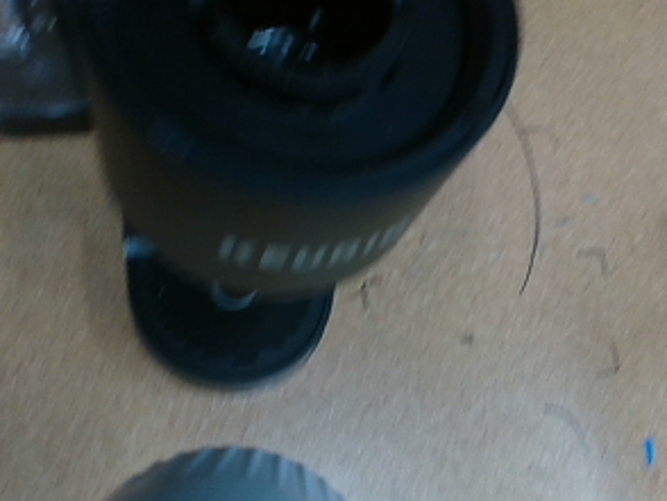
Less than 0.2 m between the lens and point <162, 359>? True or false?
false

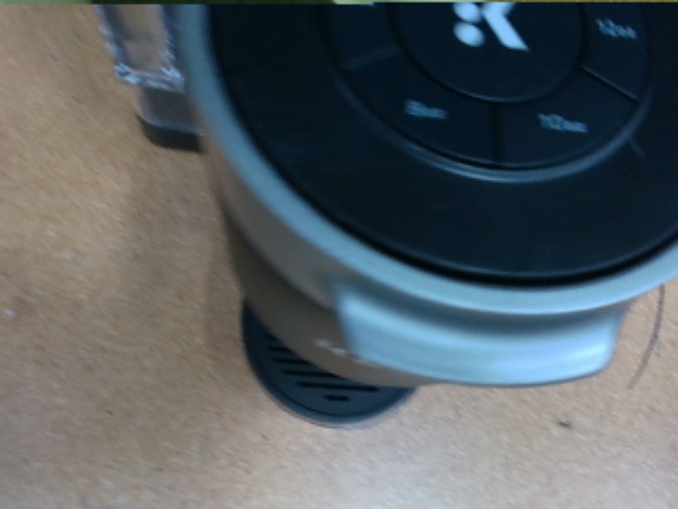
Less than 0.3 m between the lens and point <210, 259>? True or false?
false

